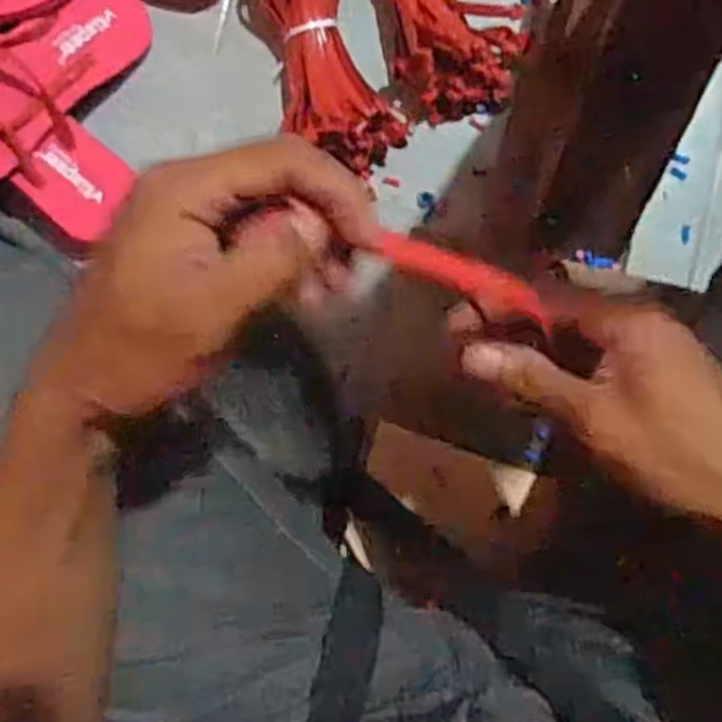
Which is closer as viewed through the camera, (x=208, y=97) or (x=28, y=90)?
(x=28, y=90)

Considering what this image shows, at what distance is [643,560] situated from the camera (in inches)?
16.25

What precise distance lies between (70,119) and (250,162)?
0.429m

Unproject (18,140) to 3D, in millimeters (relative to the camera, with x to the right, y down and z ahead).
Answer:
(-249, -160, 588)

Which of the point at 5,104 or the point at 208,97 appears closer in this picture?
the point at 5,104

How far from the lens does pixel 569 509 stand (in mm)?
427

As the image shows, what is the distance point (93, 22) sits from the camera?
24.23 inches

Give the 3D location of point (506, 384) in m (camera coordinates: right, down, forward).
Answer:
(0.054, 0.008, 0.325)

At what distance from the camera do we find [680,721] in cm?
39.1

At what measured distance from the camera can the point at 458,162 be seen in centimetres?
64.4

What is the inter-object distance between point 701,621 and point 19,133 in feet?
1.718

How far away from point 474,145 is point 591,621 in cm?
36.6

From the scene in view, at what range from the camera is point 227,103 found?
702 millimetres

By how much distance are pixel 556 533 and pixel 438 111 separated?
349 mm

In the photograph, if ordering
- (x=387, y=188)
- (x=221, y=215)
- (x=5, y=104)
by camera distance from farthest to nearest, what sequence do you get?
(x=387, y=188), (x=5, y=104), (x=221, y=215)

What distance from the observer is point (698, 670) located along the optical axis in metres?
0.394

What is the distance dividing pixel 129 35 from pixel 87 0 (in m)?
0.040

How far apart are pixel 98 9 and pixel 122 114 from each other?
0.302ft

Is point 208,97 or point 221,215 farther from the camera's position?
point 208,97

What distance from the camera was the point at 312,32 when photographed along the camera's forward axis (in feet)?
1.978

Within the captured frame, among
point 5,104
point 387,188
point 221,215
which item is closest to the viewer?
point 221,215

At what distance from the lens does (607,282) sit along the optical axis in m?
0.535

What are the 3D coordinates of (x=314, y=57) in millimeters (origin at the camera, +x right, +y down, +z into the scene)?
(-35, -224, 601)
